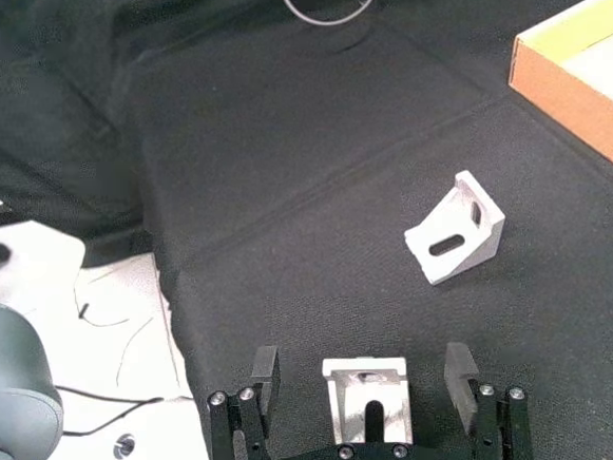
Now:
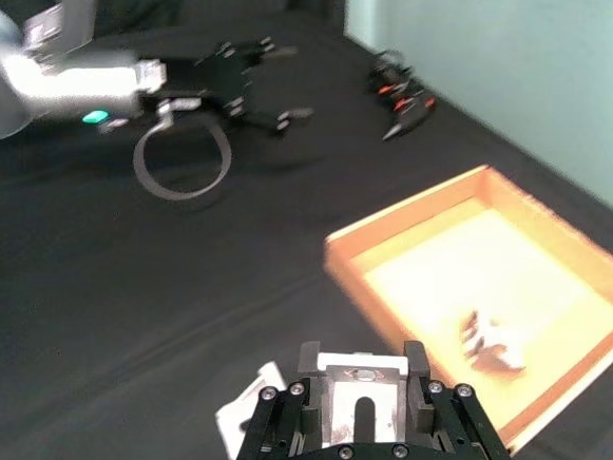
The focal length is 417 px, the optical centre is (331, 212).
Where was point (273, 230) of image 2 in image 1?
[437, 55]
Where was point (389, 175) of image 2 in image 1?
out of view
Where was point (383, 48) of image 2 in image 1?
out of view
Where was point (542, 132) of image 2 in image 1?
out of view
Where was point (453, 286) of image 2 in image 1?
out of view
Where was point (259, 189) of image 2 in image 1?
[413, 17]
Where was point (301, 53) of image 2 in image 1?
out of view
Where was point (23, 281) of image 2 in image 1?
[190, 129]
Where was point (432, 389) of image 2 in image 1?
on the gripper
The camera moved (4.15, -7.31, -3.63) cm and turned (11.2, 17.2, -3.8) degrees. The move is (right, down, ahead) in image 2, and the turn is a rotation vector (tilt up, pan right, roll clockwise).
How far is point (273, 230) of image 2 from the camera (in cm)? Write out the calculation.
Same point in image 1: (437, 55)
Lens distortion: small
Without the rotation = (437, 55) rotated by (-11.2, -17.2, 3.8) degrees = (314, 149)
Shift in y = 149 − 230 = -81 px
Pixels from centre = 149 − 212 = -63 px
Depth = (focal length × move down − pixels from centre × move ahead) ÷ shift = (417 × (-7.31) − (-63) × (-3.63)) ÷ (-81) = (-3048.27 − 228.69) ÷ (-81) = -3276.96 ÷ (-81) = 40.5 cm
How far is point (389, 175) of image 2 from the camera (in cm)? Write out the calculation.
Same point in image 1: out of view, so can't triangulate
Depth by eye ≈ 48.1 cm
